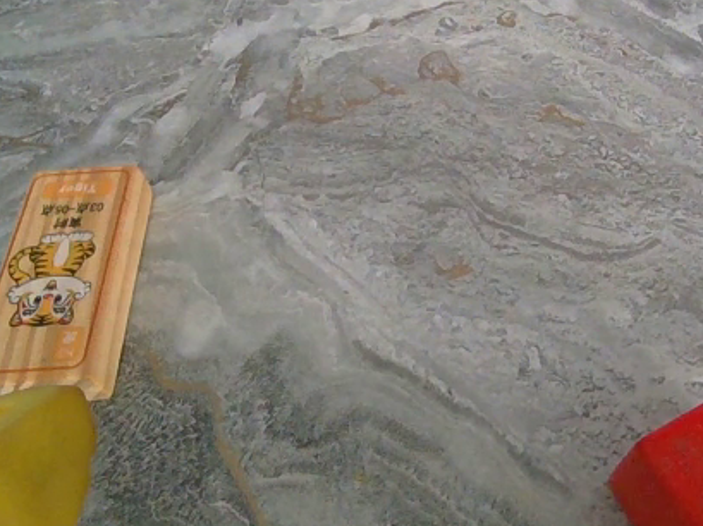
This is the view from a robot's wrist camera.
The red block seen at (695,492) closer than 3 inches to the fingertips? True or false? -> True.
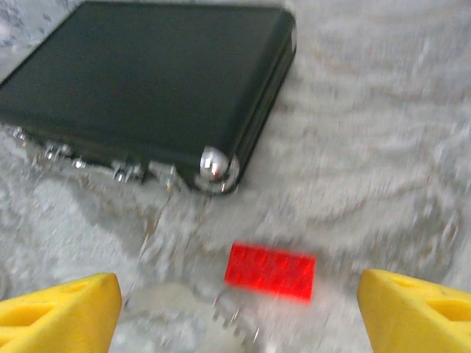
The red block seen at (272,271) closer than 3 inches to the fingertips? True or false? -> False.
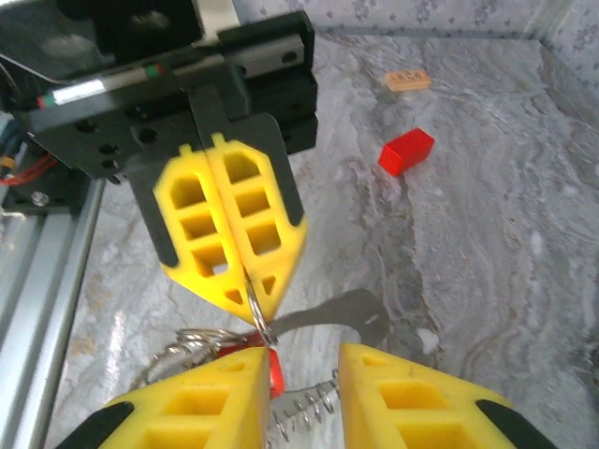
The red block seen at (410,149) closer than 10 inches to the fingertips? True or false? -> False.
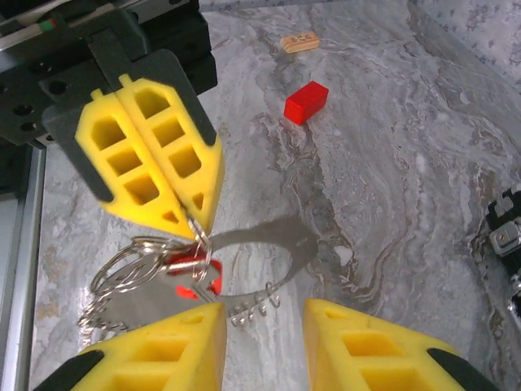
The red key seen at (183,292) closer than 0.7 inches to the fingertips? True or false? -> False.
